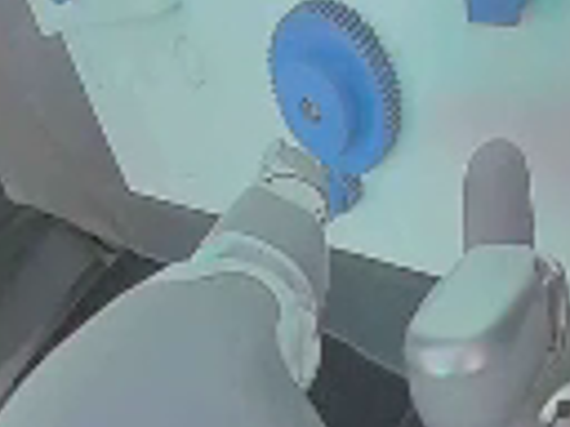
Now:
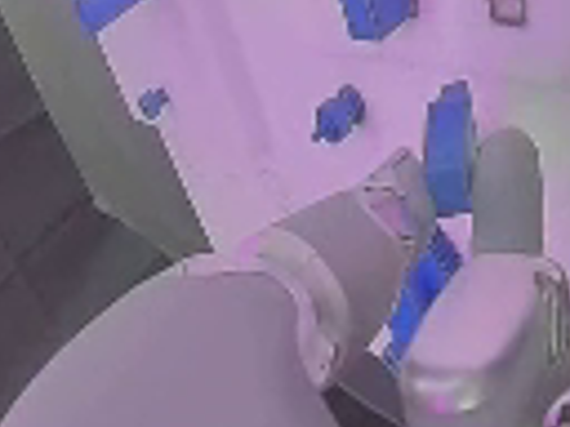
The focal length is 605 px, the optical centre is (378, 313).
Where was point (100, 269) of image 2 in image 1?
[20, 289]
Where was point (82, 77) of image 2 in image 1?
out of view
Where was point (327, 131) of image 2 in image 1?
out of view
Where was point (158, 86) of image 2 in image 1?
out of view
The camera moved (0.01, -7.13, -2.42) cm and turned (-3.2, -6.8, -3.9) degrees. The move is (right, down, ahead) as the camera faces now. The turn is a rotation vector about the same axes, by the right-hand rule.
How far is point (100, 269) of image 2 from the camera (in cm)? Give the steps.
In image 1: (20, 289)
Lens distortion: too large to triangulate
Estimated depth ~ 134.5 cm
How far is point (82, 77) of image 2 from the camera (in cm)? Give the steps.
In image 1: out of view, so can't triangulate
Estimated depth ~ 48.2 cm
